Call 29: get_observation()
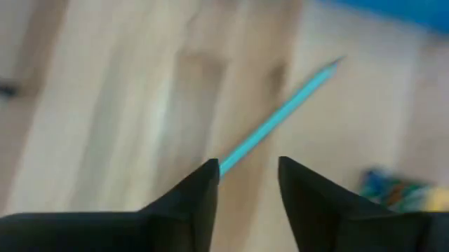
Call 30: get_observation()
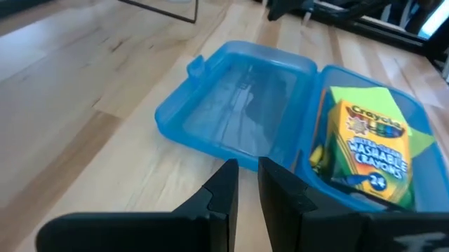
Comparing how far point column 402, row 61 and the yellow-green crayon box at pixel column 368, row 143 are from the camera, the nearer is the yellow-green crayon box at pixel column 368, row 143.
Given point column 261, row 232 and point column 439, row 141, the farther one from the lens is point column 439, row 141.
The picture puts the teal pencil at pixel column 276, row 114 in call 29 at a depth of 159 mm.
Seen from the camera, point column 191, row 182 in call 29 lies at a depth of 78 mm.
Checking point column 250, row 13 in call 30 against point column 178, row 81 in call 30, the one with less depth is point column 178, row 81 in call 30.
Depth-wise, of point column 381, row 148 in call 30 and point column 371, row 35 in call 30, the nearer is point column 381, row 148 in call 30.
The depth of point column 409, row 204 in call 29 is 135 mm.
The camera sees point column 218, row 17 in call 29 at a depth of 170 mm.
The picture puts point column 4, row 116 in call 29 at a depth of 167 mm.
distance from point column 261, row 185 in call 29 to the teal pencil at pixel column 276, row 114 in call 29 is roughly 50 mm
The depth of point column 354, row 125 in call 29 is 160 mm.
